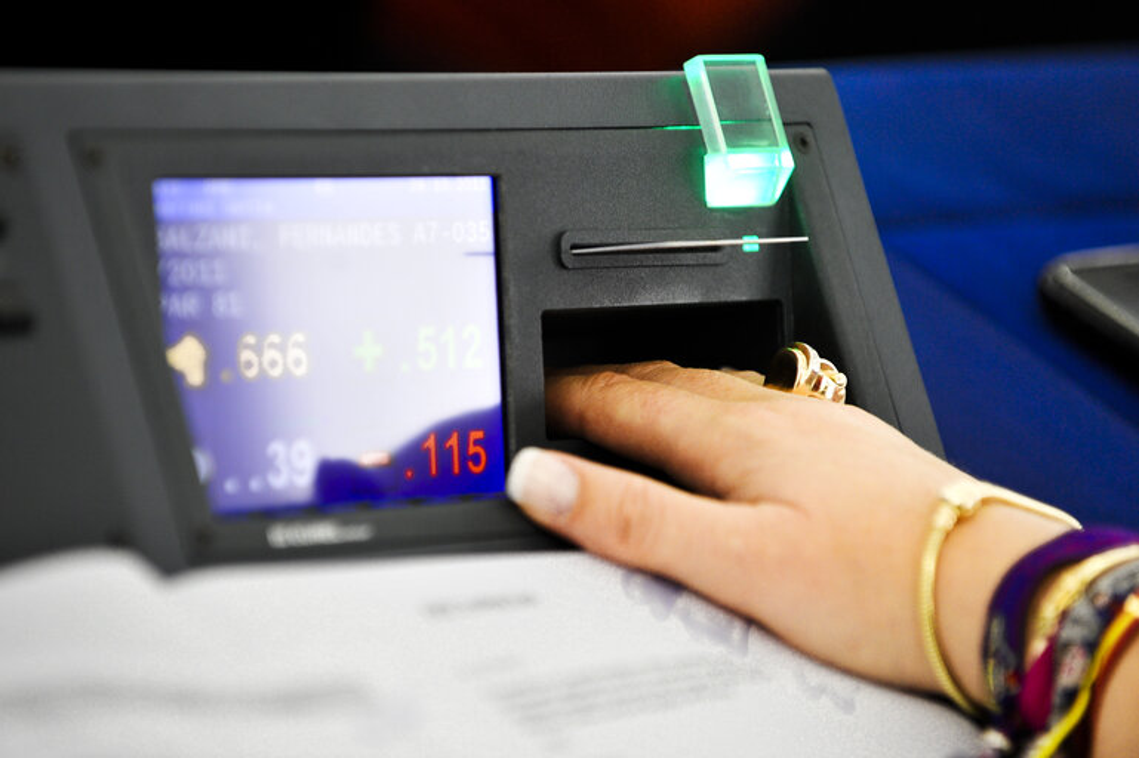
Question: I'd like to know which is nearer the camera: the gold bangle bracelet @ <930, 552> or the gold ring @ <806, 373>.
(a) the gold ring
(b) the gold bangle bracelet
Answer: b

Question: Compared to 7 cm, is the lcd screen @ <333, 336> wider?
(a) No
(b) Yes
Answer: b

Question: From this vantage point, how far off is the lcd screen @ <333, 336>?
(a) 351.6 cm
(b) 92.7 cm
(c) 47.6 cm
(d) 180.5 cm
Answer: c

